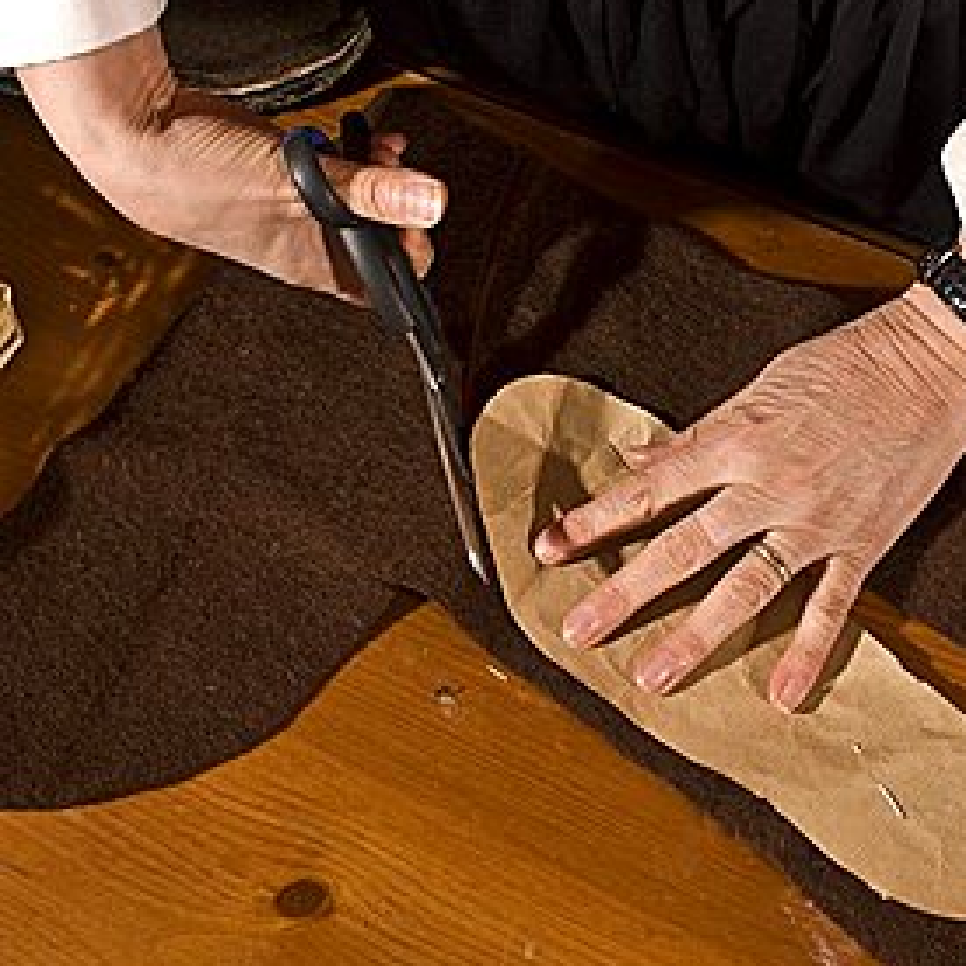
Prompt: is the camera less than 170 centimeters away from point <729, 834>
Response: Yes.

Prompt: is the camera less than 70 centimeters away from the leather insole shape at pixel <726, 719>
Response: No.

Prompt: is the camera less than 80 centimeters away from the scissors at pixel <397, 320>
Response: No.

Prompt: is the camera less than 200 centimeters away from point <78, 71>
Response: Yes.

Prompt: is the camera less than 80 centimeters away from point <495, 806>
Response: No.

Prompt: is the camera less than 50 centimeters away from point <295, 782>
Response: No.

